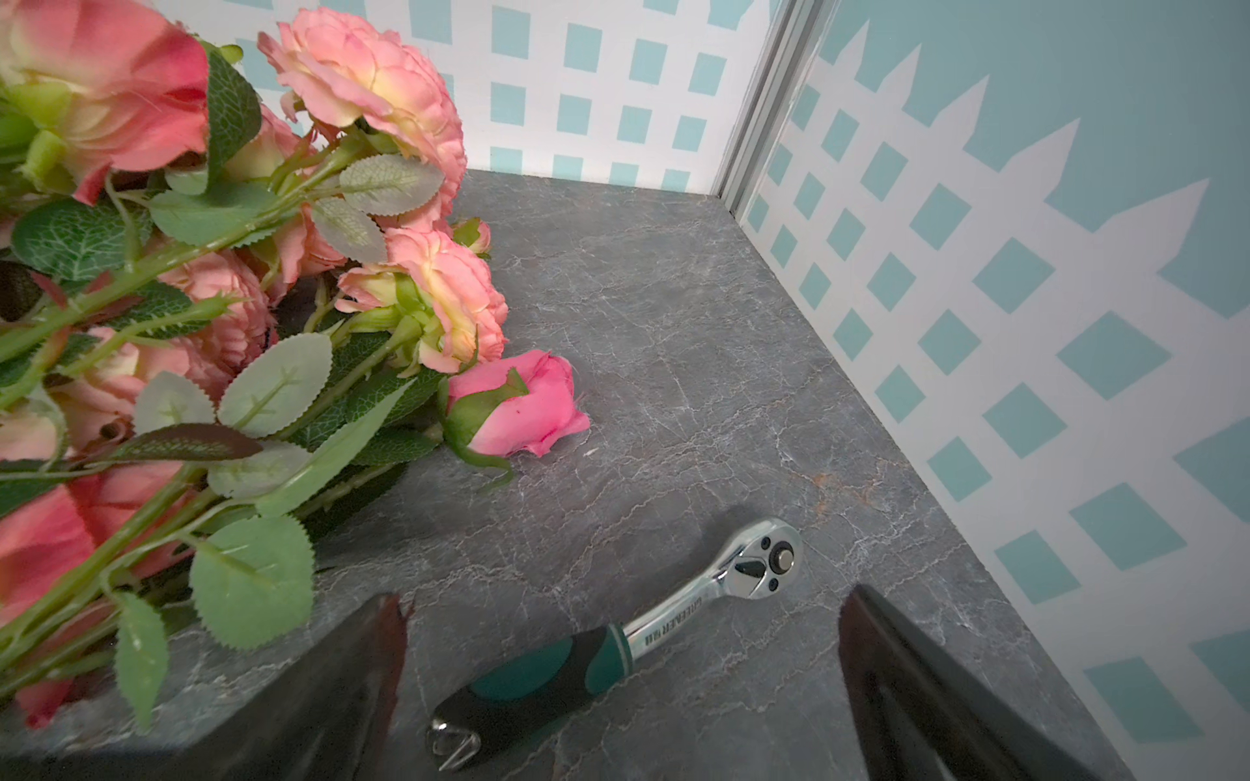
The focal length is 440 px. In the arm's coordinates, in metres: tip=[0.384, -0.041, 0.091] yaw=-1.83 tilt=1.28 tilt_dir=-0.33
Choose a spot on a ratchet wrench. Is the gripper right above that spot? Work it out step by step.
Ratchet wrench: pixel (609, 649)
Where the gripper would land: (575, 704)
Offset right in the picture ~ 0.011 m
Offset up in the picture ~ 0.014 m
Picture right, in the arm's axes = (cos(yaw), sin(yaw)) = (cos(-1.83), sin(-1.83)) = (-0.256, -0.967)
Picture up, in the arm's axes = (-sin(yaw), cos(yaw)) = (0.967, -0.256)
Move = offset right * picture right + offset up * picture up = 0.011 * (-0.256, -0.967) + 0.014 * (0.967, -0.256) = (0.011, -0.014) m
New position = tip + move = (0.384, -0.041) + (0.011, -0.014) = (0.395, -0.055) m
Length of the move = sqrt(0.011**2 + (-0.014)**2) = 0.018 m
Lined up (within 0.02 m)? 0.018 < 0.02, so yes
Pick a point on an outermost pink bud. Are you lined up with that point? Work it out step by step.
Outermost pink bud: pixel (517, 405)
Where the gripper would land: (575, 704)
Offset right in the picture ~ -0.034 m
Offset up in the picture ~ 0.090 m
Picture right, in the arm's axes = (cos(yaw), sin(yaw)) = (cos(-1.83), sin(-1.83)) = (-0.256, -0.967)
Picture up, in the arm's axes = (-sin(yaw), cos(yaw)) = (0.967, -0.256)
Move = offset right * picture right + offset up * picture up = -0.034 * (-0.256, -0.967) + 0.090 * (0.967, -0.256) = (0.096, 0.010) m
New position = tip + move = (0.384, -0.041) + (0.096, 0.010) = (0.480, -0.031) m
Length of the move = sqrt(0.096**2 + 0.010**2) = 0.097 m
Lined up (within 0.02 m)? 0.097 >= 0.02, so no
